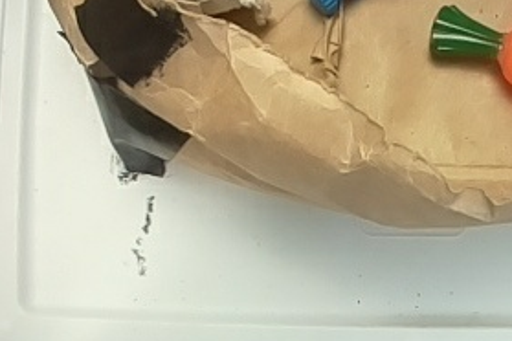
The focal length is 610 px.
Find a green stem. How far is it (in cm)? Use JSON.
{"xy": [457, 35], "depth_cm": 26.4}
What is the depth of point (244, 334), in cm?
27.0
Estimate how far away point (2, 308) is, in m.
0.268
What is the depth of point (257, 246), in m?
0.274
